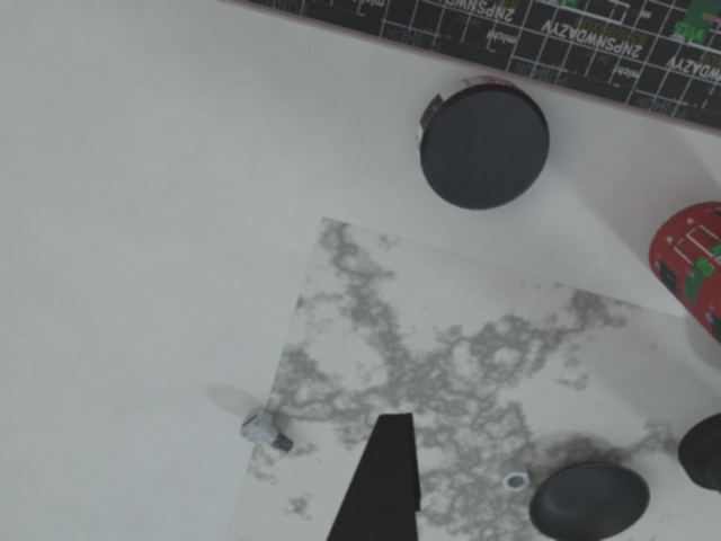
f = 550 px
**i need the depth for the nut near (514, 476)
Answer in mm.**
around 537 mm

**What is the depth value of the surface at (496, 263)? Answer in mm.**
around 440 mm

**What depth does the camera see the bolt near (263, 431) at? Answer in mm.**
around 491 mm

**Give me the range from the camera to the bowl near (588, 502). Answer in mm.**
around 569 mm

